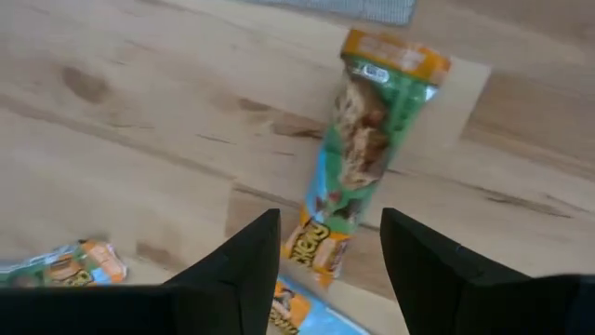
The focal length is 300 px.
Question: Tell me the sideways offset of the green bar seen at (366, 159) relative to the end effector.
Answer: 1.7 centimetres right

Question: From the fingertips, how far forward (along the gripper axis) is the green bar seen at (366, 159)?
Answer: 2.8 centimetres

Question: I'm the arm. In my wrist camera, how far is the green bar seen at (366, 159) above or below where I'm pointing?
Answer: 1.3 centimetres up

